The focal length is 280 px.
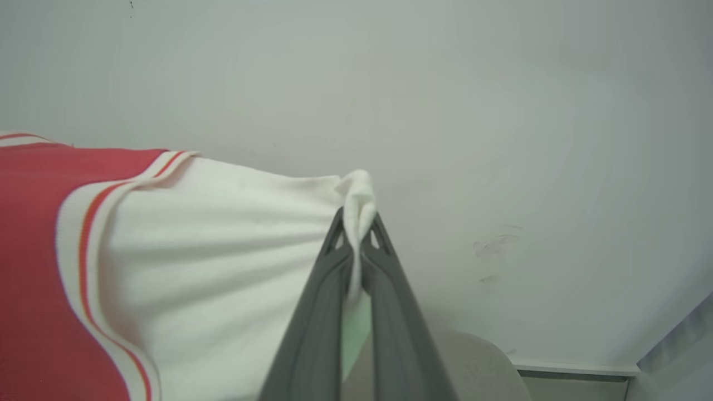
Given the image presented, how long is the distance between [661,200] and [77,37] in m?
1.05

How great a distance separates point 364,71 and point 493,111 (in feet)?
0.69

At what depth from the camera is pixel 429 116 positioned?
1.415 ft

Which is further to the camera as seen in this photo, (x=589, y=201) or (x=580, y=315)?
(x=580, y=315)

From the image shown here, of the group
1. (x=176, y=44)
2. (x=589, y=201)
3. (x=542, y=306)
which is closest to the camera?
(x=176, y=44)

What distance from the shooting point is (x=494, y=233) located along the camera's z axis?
526mm

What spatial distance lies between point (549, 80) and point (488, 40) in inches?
4.42

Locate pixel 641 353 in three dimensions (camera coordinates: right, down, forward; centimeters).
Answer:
(77.0, 42.1, 68.0)

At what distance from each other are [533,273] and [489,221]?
0.580ft

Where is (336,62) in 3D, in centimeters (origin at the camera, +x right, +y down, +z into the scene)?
(-2.9, -20.2, 40.4)

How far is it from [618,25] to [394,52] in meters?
0.31

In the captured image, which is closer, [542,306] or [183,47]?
[183,47]

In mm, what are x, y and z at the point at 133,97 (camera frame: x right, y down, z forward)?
(-379, -170, 449)

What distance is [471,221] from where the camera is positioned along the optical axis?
20.38 inches

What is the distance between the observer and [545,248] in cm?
53.6

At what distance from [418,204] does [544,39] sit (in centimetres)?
31.0

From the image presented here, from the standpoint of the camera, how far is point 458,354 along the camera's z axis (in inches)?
18.14

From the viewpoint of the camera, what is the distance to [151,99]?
44.9cm

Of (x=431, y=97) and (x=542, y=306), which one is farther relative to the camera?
(x=542, y=306)

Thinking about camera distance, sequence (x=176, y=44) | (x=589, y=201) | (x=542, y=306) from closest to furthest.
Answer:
(x=176, y=44), (x=589, y=201), (x=542, y=306)

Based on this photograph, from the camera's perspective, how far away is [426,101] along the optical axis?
16.57 inches

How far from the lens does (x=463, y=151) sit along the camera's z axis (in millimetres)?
455

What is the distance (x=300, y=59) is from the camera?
405mm
